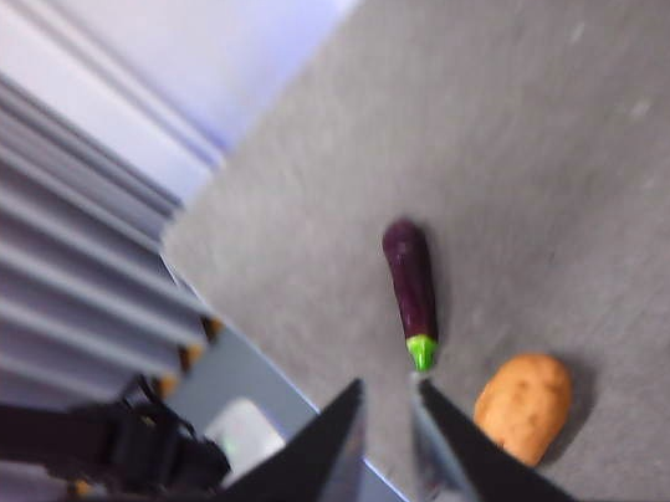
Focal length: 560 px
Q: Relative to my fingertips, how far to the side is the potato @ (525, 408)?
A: right 9.5 cm
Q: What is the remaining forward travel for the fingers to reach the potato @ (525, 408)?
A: 23.3 cm
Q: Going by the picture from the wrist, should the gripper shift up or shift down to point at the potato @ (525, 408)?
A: down
